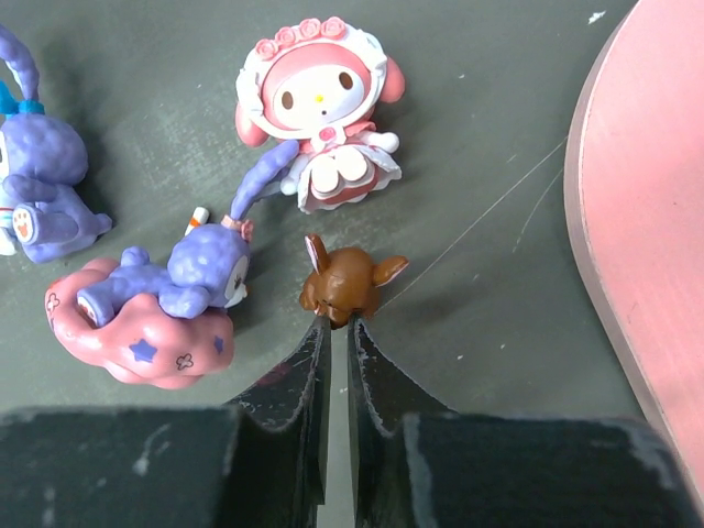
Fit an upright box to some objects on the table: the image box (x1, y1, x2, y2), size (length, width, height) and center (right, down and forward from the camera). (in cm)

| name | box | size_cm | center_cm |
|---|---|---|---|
| pink cloud figurine base | [45, 258, 234, 389] | [5.7, 2.7, 5.7] | [-6.7, 2.1, 15.4] |
| pink and white figurine | [235, 16, 405, 213] | [5.9, 5.5, 3.8] | [-1.0, -4.9, 15.5] |

